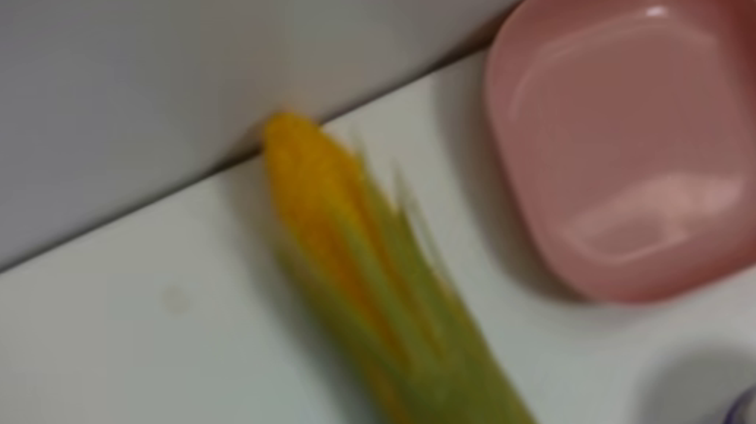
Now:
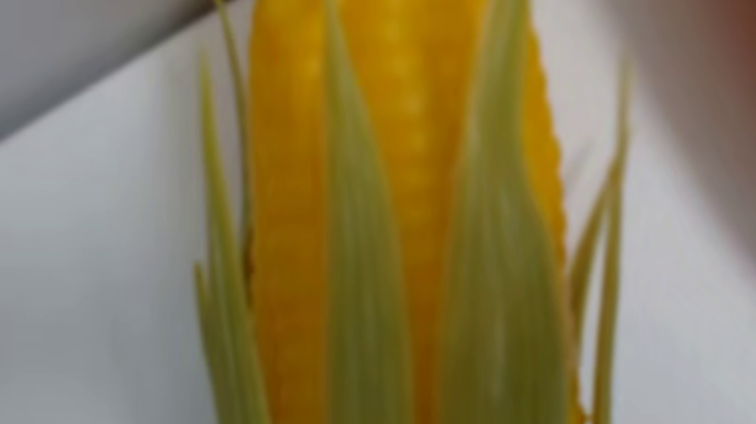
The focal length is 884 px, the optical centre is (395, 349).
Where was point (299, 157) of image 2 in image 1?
[321, 244]
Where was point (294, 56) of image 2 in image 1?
[324, 211]
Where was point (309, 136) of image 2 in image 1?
[326, 238]
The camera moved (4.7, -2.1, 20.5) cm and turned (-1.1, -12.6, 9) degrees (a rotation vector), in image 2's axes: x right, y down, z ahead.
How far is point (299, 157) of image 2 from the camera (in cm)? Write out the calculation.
Match in image 1: (321, 244)
Lens distortion: small
Corrected for the turn = (321, 244) rotated by (1.1, 12.6, -9) degrees = (499, 224)
Disparity in x = 499 − 299 = 200 px
Pixels from centre = 499 − 395 = 104 px
Depth = (focal length × move right − pixels from centre × move ahead) ÷ disparity = (884 × 4.7 − 104 × 20.5) ÷ 200 = (4154.8 − 2132) ÷ 200 = 2022.8 ÷ 200 = 10.1 cm
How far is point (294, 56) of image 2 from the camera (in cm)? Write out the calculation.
Match in image 1: (324, 211)
Lens distortion: small
Corrected for the turn = (324, 211) rotated by (1.1, 12.6, -9) degrees = (496, 191)
Disparity in x = 496 − 294 = 202 px
Pixels from centre = 496 − 395 = 101 px
Depth = (focal length × move right − pixels from centre × move ahead) ÷ disparity = (884 × 4.7 − 101 × 20.5) ÷ 202 = (4154.8 − 2070.5) ÷ 202 = 2084.3 ÷ 202 = 10.3 cm
